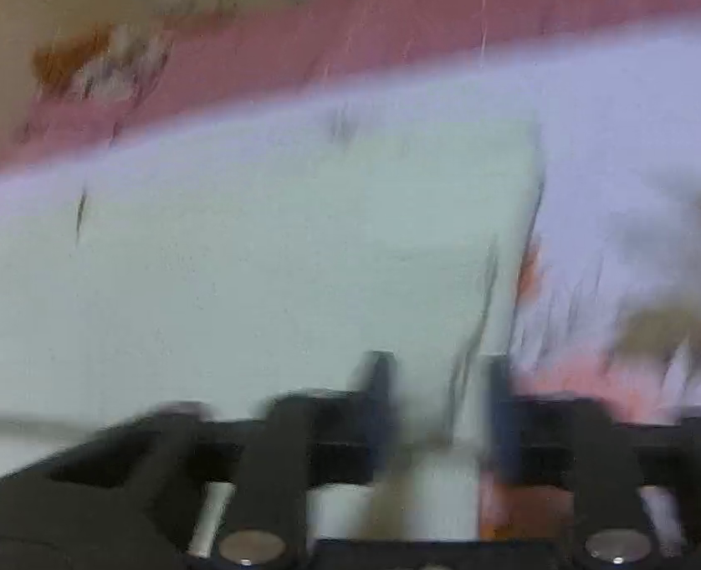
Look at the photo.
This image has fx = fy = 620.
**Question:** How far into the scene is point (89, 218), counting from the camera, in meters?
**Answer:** 0.346

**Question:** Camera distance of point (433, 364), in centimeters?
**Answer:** 17.2

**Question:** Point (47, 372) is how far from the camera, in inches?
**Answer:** 9.7

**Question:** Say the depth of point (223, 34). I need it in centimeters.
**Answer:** 183.8

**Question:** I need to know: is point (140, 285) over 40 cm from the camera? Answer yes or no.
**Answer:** No.

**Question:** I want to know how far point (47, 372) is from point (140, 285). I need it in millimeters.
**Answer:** 59

